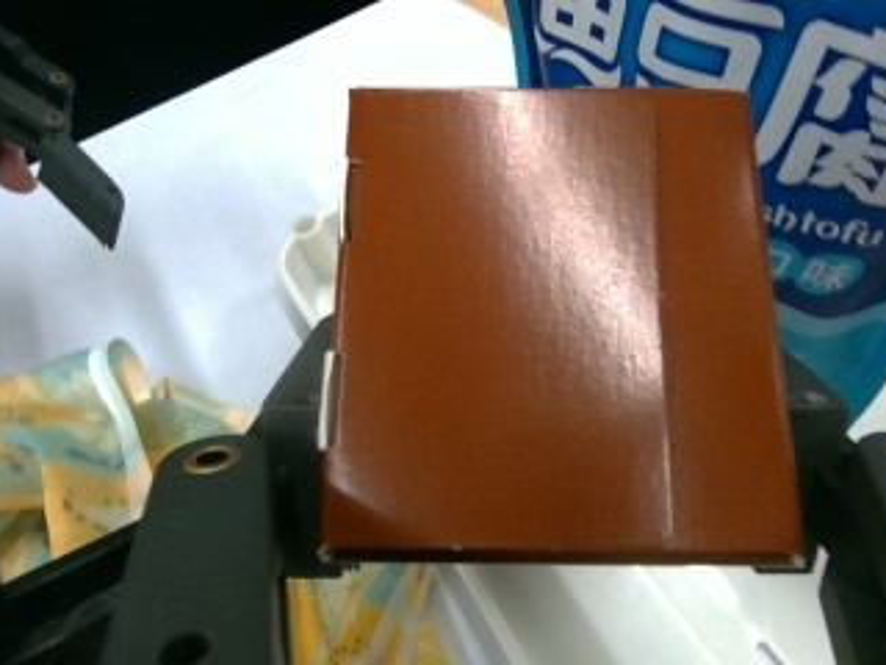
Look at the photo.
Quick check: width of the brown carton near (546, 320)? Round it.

6 cm, roughly.

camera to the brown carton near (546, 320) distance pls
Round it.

The depth is 8 cm.

